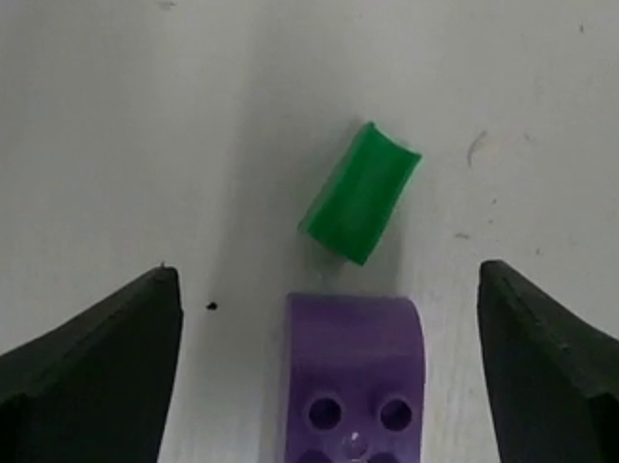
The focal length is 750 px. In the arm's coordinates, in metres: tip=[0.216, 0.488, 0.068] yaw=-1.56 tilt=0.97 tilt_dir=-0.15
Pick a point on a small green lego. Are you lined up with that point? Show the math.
Small green lego: at (360, 191)
Where the gripper would land if lowered straight down: (301, 274)
Offset right in the picture ~ 0.011 m
Offset up in the picture ~ 0.020 m
Picture right, in the arm's axes = (cos(yaw), sin(yaw)) = (cos(-1.56), sin(-1.56)) = (0.011, -1.000)
Picture up, in the arm's axes = (-sin(yaw), cos(yaw)) = (1.000, 0.011)
Move = offset right * picture right + offset up * picture up = 0.011 * (0.011, -1.000) + 0.020 * (1.000, 0.011) = (0.020, -0.011) m
New position = tip + move = (0.216, 0.488) + (0.020, -0.011) = (0.236, 0.477) m
Distance to move = sqrt(0.020**2 + (-0.011)**2) = 0.023 m
Lined up (within 0.02 m)? 0.023 >= 0.02, so no
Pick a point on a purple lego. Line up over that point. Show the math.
Purple lego: at (349, 426)
Where the gripper would land if lowered straight down: (301, 274)
Offset right in the picture ~ 0.008 m
Offset up in the picture ~ -0.033 m
Picture right, in the arm's axes = (cos(yaw), sin(yaw)) = (cos(-1.56), sin(-1.56)) = (0.011, -1.000)
Picture up, in the arm's axes = (-sin(yaw), cos(yaw)) = (1.000, 0.011)
Move = offset right * picture right + offset up * picture up = 0.008 * (0.011, -1.000) + (-0.033) * (1.000, 0.011) = (-0.033, -0.008) m
New position = tip + move = (0.216, 0.488) + (-0.033, -0.008) = (0.183, 0.480) m
Distance to move = sqrt((-0.033)**2 + (-0.008)**2) = 0.034 m
Lined up to begin with (within 0.02 m)? 0.034 >= 0.02, so no
